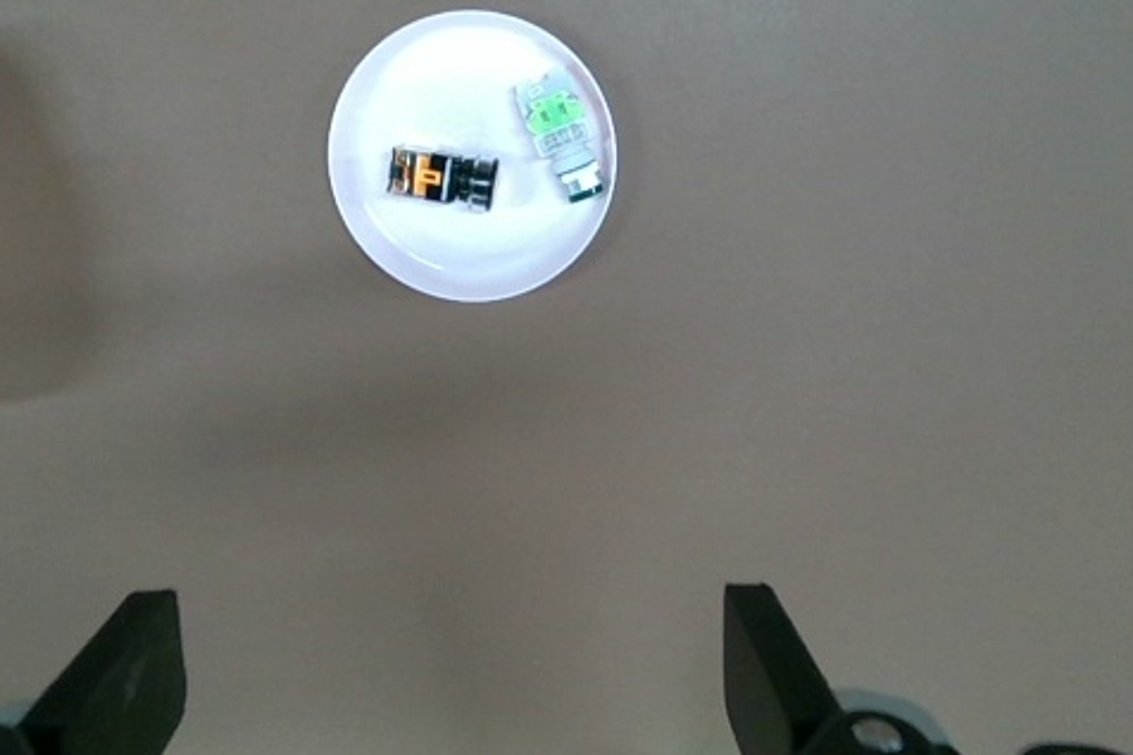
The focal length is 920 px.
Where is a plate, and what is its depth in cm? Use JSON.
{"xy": [462, 260], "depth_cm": 61.0}
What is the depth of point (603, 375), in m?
0.625
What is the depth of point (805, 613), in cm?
64.7
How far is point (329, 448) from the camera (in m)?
0.650
